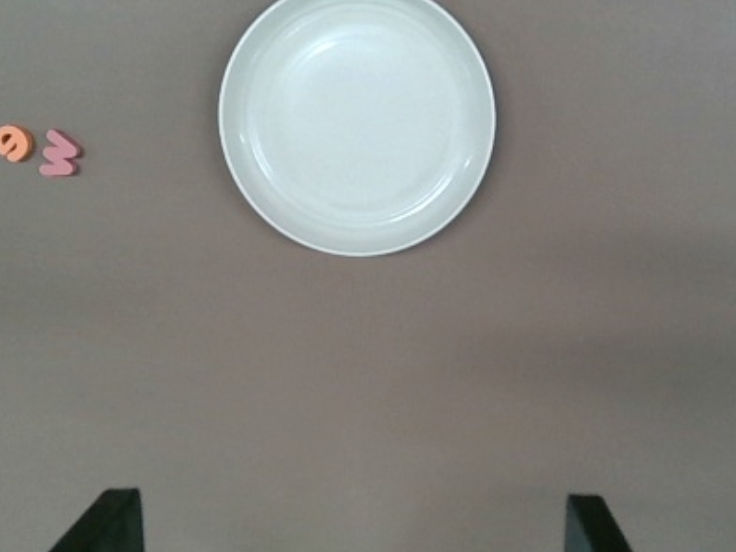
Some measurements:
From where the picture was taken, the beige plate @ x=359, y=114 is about 531mm away.
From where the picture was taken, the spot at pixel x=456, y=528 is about 645mm away.
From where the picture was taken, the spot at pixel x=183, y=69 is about 533mm away.
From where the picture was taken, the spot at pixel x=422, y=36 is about 504mm away.
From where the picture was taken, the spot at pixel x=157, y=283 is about 588mm away.
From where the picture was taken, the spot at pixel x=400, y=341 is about 591mm away.
